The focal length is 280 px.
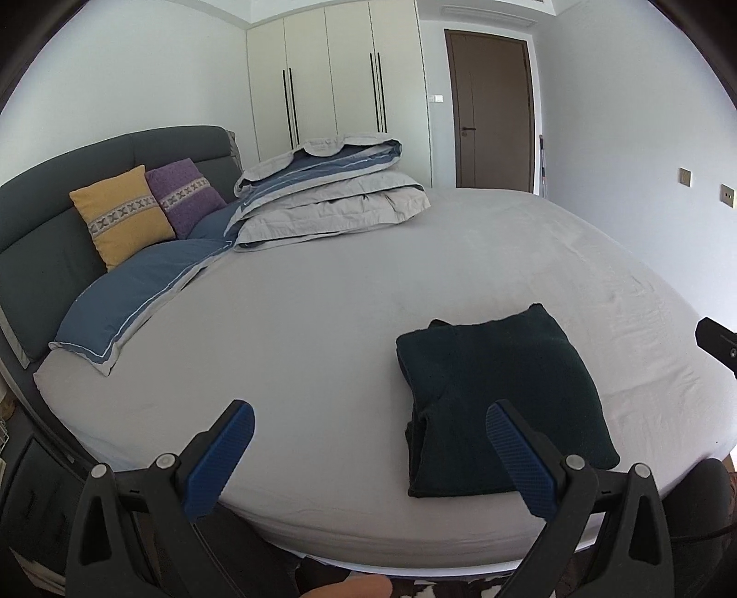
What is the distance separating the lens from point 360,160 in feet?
2.921

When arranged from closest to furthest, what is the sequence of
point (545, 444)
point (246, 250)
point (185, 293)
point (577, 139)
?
1. point (545, 444)
2. point (185, 293)
3. point (246, 250)
4. point (577, 139)

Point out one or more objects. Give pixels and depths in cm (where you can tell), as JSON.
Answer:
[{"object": "brown door", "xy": [493, 111], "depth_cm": 216.2}, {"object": "blue pillow", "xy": [133, 299], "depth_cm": 58.3}, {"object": "dark green garment", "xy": [498, 396]}]

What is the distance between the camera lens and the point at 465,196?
1.345m

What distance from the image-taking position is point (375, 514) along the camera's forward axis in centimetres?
22.4

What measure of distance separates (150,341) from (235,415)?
606mm

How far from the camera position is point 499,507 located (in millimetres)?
210

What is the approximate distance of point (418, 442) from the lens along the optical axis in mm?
277

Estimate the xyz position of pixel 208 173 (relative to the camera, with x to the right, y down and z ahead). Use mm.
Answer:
(-983, -880, 1353)

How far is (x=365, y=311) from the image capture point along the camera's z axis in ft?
1.711

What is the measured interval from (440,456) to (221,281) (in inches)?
28.37

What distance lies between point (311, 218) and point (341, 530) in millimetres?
880

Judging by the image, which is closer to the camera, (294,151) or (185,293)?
(185,293)

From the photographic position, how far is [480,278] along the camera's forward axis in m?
0.590

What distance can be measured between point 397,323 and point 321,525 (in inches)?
13.44

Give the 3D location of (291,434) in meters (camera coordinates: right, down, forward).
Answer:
(-0.094, 0.142, 0.311)

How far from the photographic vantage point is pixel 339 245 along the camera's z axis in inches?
33.01

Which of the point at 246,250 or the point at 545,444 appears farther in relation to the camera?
the point at 246,250
